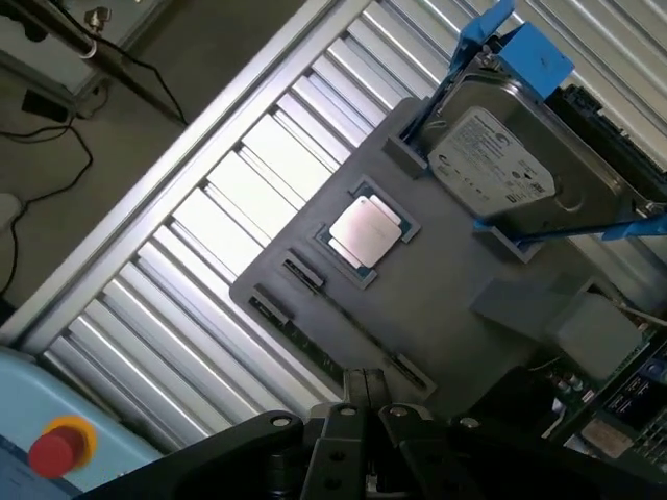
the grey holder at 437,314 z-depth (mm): 311
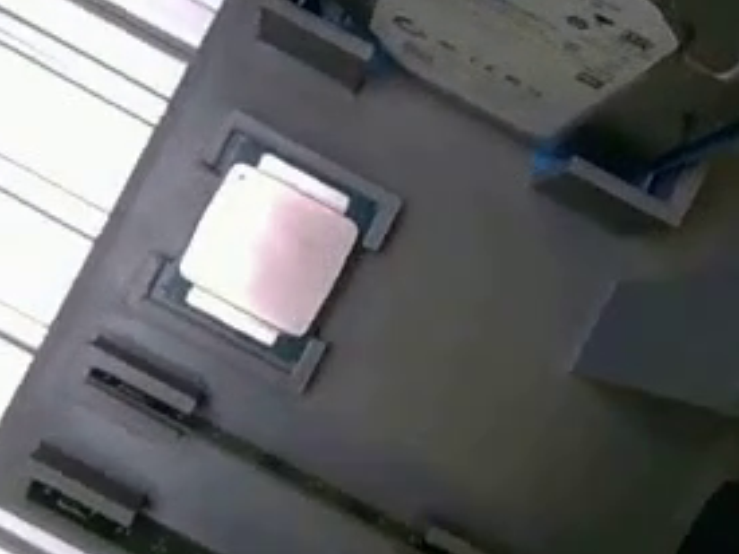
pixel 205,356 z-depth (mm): 312
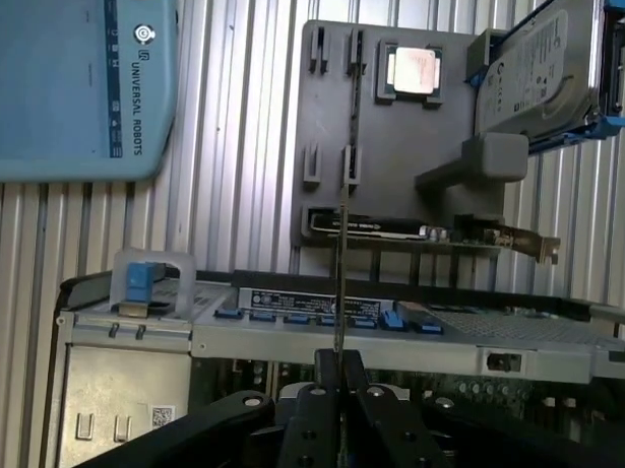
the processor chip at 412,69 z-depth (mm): 374
